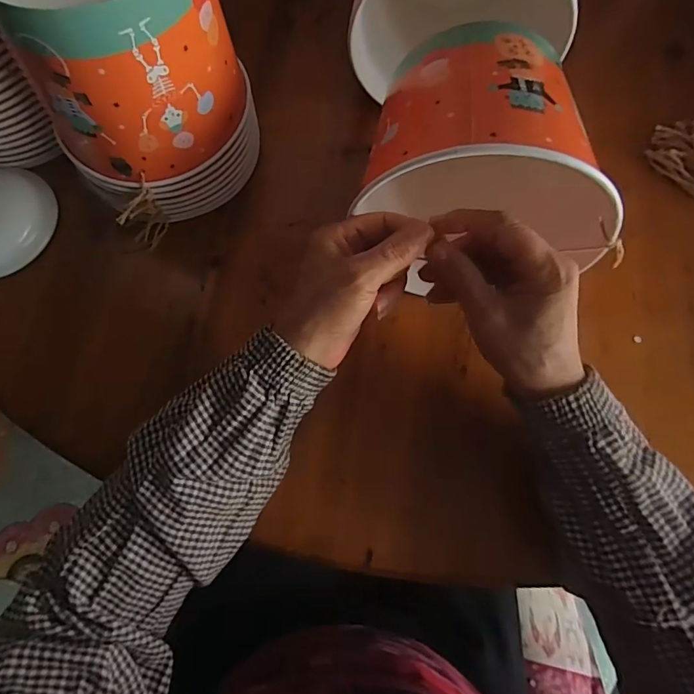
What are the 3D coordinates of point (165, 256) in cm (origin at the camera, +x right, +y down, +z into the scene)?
(-16.1, -8.1, 37.2)

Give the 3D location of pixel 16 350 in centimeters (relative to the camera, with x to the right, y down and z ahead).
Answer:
(-26.0, 0.2, 32.7)

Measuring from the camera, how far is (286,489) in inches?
13.13

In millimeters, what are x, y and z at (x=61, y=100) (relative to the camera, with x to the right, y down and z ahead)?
(-182, -156, 248)

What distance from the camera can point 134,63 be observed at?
0.229 meters

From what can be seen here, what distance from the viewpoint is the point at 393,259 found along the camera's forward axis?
0.265 metres

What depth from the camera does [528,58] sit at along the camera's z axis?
0.891ft

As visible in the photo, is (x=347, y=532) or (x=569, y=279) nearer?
(x=569, y=279)

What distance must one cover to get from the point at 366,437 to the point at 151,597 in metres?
0.172

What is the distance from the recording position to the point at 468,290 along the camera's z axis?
0.273 m

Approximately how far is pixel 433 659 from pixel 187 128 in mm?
485

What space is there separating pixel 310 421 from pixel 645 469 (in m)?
0.204

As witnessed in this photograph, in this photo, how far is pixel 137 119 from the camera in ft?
0.860

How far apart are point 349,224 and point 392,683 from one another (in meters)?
0.358

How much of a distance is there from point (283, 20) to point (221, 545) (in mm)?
494

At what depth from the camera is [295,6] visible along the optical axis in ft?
1.435

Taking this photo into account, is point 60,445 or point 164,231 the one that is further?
point 164,231

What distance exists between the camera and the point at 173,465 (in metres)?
0.257

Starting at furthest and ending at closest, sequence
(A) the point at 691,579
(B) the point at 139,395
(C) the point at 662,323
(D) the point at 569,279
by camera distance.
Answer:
(C) the point at 662,323 → (B) the point at 139,395 → (A) the point at 691,579 → (D) the point at 569,279

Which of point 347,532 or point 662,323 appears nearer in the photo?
point 347,532

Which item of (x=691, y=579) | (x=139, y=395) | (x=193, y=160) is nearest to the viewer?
(x=691, y=579)

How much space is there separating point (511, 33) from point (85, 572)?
1.376 feet

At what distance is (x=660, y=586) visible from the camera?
0.282 m
